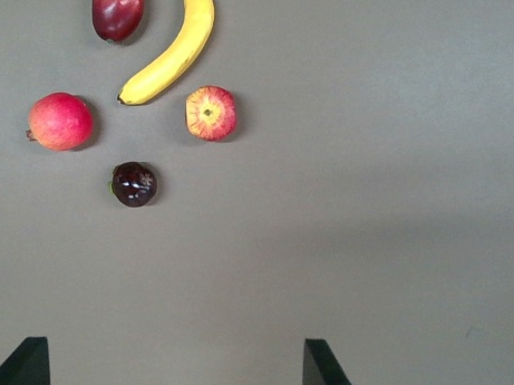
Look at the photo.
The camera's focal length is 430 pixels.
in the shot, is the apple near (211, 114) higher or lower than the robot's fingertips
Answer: higher
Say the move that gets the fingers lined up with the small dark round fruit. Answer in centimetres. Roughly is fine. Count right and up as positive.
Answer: (-8, +4)
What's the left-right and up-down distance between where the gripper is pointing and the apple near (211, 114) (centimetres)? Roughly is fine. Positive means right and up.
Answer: (+2, +13)
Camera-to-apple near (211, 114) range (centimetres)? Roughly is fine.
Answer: 53
